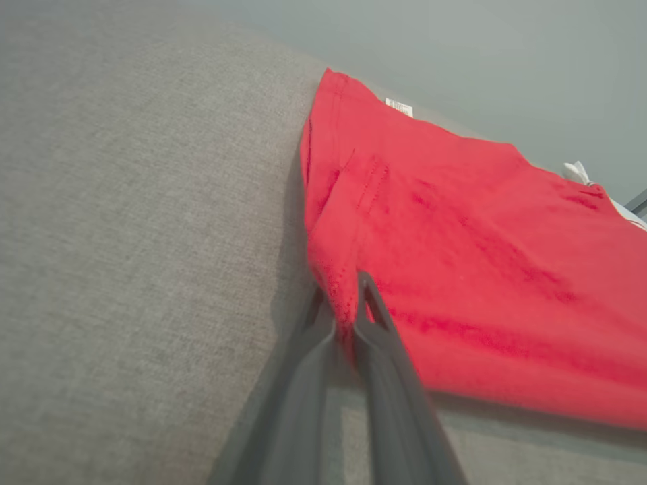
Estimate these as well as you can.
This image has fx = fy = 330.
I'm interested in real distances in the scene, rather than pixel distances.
d(the point at (172,366), the point at (473,392)): 0.098 metres
more remote of the point at (21,462) and the point at (473,392): the point at (473,392)
closer to camera (the point at (60,90) vs the point at (259,364)): the point at (259,364)
